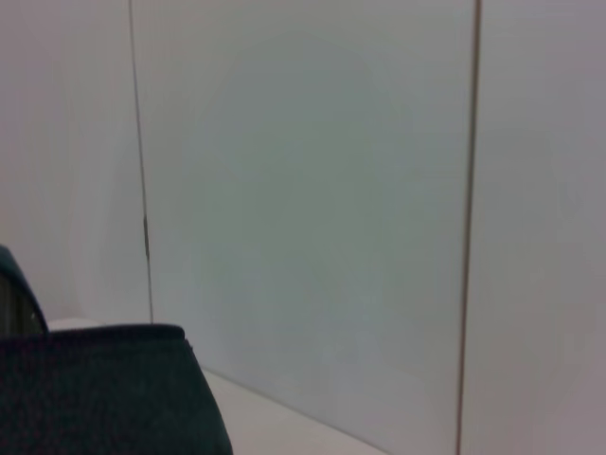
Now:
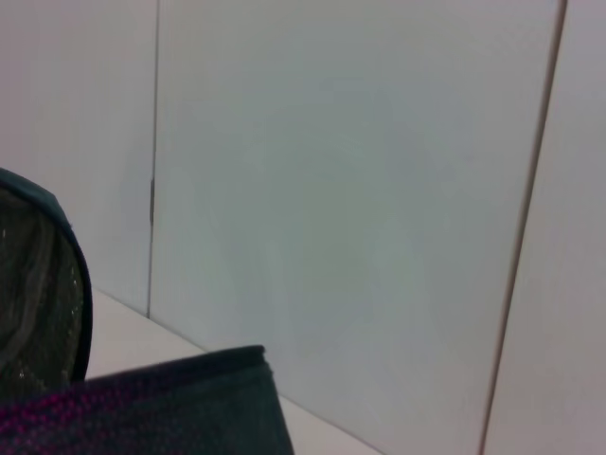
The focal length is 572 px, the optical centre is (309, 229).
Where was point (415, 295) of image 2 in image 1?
[384, 298]
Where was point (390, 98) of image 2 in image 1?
[343, 125]
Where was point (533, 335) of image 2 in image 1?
[486, 323]
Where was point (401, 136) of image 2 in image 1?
[355, 158]
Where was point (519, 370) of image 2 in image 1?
[478, 355]
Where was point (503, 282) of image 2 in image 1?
[455, 279]
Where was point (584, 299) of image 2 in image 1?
[523, 286]
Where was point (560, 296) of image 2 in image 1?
[503, 286]
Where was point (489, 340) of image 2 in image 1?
[450, 332]
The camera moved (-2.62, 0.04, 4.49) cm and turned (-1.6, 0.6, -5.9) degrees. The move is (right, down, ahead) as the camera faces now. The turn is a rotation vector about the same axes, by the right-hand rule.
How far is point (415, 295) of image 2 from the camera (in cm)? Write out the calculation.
Same point in image 1: (384, 298)
Lens distortion: small
Without the rotation = (384, 298) rotated by (1.6, -0.6, 5.9) degrees = (371, 289)
Shift in x = 371 - 415 = -44 px
Pixels from centre = 371 - 309 = 62 px
Depth = (focal length * move right - pixels from centre * move ahead) / shift = (572 * (-2.62) - 62 * 4.49) / (-44) = (-1498.64 - 278.38) / (-44) = -1777.02 / (-44) = 40.4 cm
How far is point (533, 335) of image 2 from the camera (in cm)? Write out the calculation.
Same point in image 1: (486, 323)
Lens distortion: small
Without the rotation = (486, 323) rotated by (1.6, -0.6, 5.9) degrees = (469, 324)
Shift in x = 469 - 533 = -64 px
Pixels from centre = 469 - 309 = 160 px
Depth = (focal length * move right - pixels from centre * move ahead) / shift = (572 * (-2.62) - 160 * 4.49) / (-64) = (-1498.64 - 718.4) / (-64) = -2217.04 / (-64) = 34.6 cm
